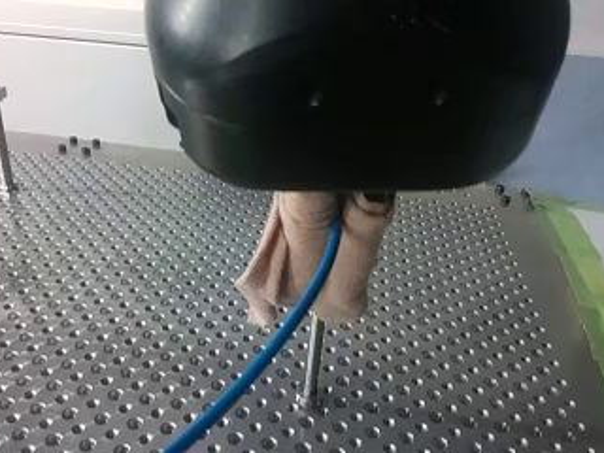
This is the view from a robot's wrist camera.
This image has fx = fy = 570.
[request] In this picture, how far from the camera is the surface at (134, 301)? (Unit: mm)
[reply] 440mm
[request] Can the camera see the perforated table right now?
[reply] yes
